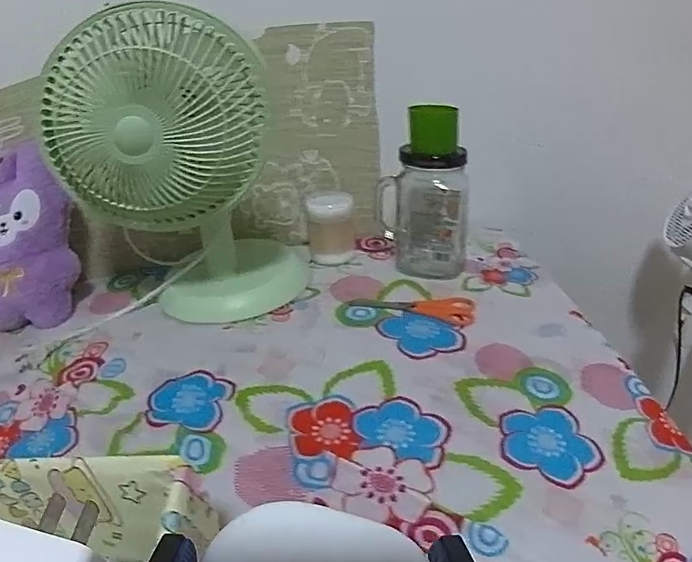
> What is the depth value of pixel (x=449, y=328)?
A. 4 inches
B. 12 inches
C. 19 inches
D. 7 inches
C
> Give me the depth of pixel (x=577, y=370).
A. 10 inches
B. 27 inches
C. 45 inches
D. 17 inches
D
> distance from camera to pixel (x=349, y=259)?
A. 50 inches
B. 25 inches
C. 100 inches
B
> What's the range from the camera to pixel (x=121, y=157)?
A. 5 inches
B. 9 inches
C. 16 inches
C
